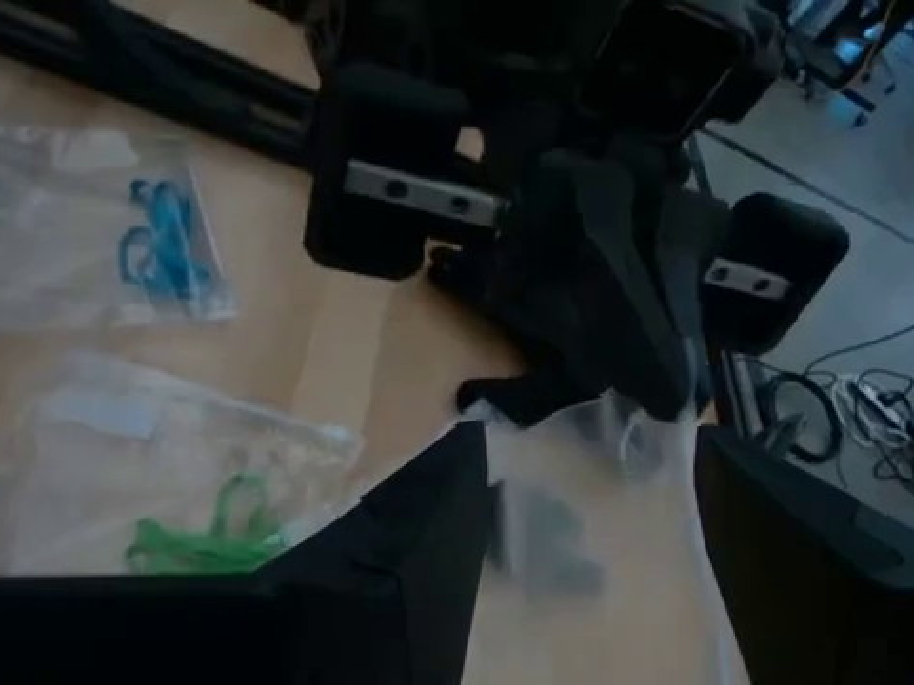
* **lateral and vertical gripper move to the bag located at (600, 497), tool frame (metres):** 0.04 to the right, 0.20 down
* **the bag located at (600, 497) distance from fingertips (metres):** 0.34
